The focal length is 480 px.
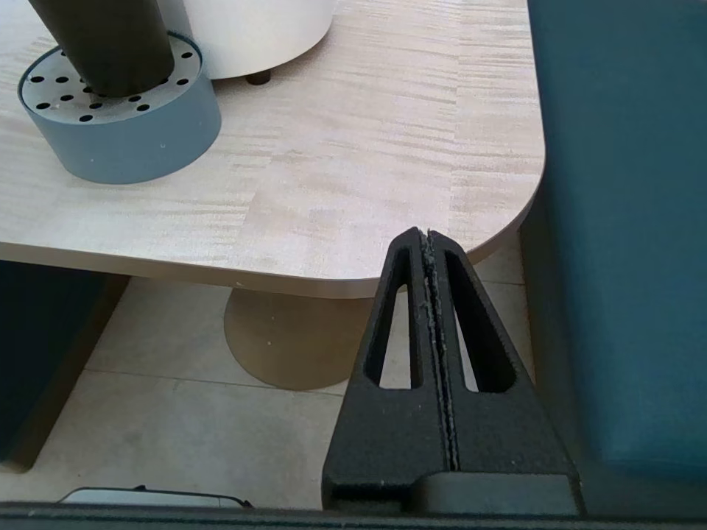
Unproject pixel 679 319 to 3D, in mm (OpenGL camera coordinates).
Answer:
(433, -73, -599)

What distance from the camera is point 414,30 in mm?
456

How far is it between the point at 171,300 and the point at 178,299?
0.056ft

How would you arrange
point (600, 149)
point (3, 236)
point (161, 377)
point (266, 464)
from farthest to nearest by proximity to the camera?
1. point (161, 377)
2. point (266, 464)
3. point (600, 149)
4. point (3, 236)

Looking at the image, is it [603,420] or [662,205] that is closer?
[603,420]

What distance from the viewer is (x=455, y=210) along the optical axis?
0.31m

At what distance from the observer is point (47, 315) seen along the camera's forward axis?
0.88 meters

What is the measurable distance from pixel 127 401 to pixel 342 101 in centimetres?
87.1

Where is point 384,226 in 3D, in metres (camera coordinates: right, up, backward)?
(0.020, 0.025, -0.304)

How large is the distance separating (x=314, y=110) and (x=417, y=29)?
161mm

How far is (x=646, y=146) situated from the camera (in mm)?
803

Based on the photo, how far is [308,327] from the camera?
107.7 centimetres

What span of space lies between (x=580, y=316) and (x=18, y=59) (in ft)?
2.31

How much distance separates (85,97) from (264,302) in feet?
2.70

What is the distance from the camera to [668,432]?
0.53 m

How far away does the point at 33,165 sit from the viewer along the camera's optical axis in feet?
1.15

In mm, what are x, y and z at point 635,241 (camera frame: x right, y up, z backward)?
(421, 36, -680)

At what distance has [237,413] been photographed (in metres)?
0.97

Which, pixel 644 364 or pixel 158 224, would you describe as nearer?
pixel 158 224

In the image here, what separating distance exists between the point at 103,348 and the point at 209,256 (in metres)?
0.94

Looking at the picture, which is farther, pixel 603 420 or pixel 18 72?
pixel 603 420

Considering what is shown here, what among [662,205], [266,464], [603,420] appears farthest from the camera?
[266,464]

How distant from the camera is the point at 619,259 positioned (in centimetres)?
66.3
